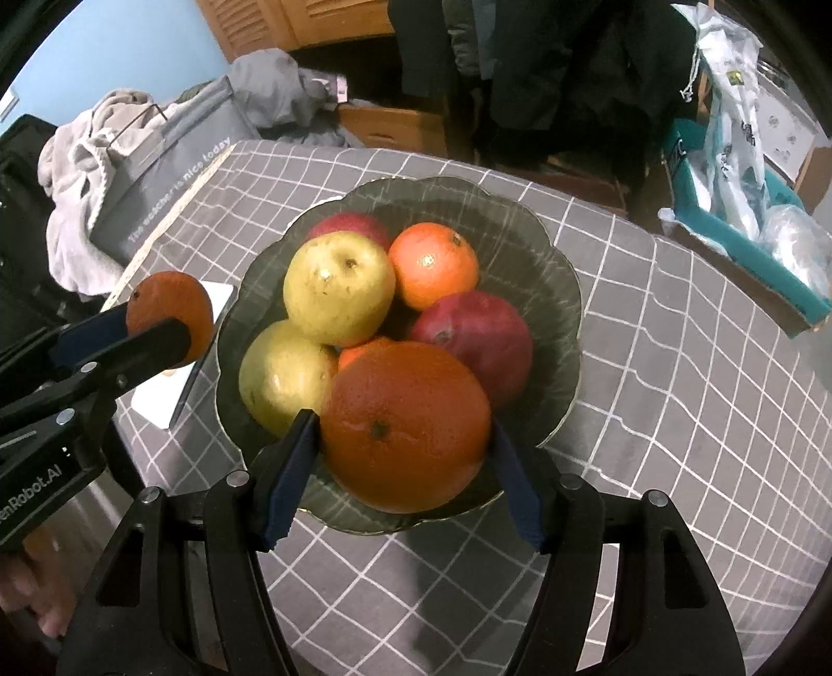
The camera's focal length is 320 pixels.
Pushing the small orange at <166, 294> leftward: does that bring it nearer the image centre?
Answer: No.
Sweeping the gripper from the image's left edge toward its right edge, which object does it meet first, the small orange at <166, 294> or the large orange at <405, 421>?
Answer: The small orange.
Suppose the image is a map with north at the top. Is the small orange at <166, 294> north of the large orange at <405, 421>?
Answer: Yes.
